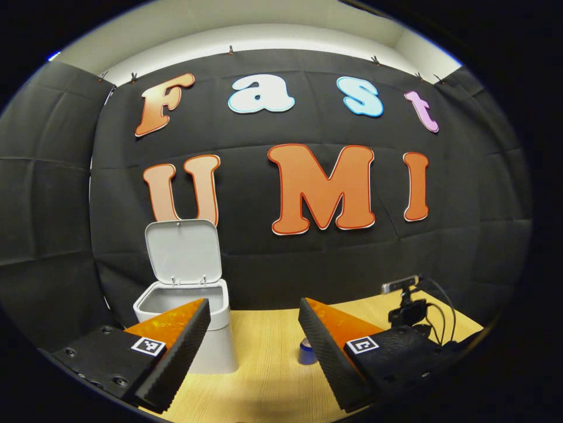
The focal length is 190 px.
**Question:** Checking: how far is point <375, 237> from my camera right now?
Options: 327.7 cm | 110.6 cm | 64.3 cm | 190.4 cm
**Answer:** 64.3 cm

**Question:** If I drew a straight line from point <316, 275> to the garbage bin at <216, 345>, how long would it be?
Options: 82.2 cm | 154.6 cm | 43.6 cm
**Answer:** 43.6 cm

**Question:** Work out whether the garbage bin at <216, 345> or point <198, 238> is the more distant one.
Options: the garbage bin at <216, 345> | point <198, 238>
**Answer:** point <198, 238>

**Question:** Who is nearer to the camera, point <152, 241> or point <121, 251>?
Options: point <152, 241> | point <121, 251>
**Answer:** point <152, 241>

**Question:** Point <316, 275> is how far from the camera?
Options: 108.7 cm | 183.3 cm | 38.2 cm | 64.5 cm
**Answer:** 64.5 cm

